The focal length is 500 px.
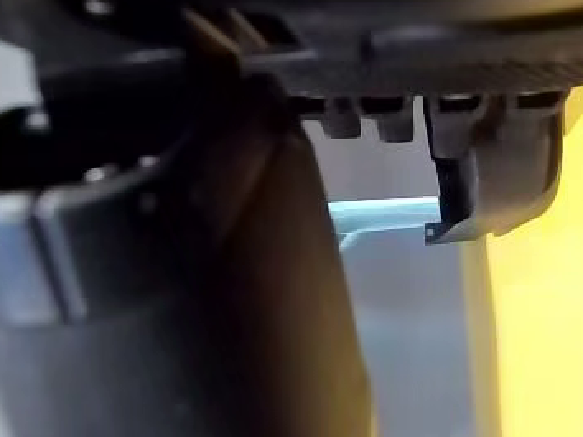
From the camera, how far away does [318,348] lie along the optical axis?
0.072m

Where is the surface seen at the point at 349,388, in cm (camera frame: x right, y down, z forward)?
(0.9, 2.6, 8.0)

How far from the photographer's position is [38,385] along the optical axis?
58 mm

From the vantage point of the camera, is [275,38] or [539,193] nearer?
[275,38]

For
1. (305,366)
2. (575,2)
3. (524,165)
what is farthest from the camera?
(524,165)

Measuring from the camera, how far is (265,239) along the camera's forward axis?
2.46 inches

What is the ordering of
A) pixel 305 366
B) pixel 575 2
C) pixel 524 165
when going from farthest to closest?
pixel 524 165 → pixel 305 366 → pixel 575 2

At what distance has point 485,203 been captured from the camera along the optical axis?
112mm

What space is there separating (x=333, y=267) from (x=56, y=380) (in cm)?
3.7

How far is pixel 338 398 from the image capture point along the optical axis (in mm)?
76

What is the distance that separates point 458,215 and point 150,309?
3.57 inches

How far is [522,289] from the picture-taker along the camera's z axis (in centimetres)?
11.2

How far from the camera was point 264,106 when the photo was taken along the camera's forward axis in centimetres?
6.3

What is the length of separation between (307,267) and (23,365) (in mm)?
32

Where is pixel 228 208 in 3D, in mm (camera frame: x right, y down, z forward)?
(-7, -1, 57)

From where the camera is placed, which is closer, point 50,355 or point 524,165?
point 50,355

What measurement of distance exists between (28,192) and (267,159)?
24 millimetres

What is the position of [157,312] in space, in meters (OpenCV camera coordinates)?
(-0.013, 0.009, 0.054)

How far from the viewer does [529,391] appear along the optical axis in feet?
0.380

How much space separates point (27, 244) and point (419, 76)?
0.046m

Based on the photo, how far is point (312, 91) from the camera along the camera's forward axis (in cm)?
6.9

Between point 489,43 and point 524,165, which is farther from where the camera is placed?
point 524,165
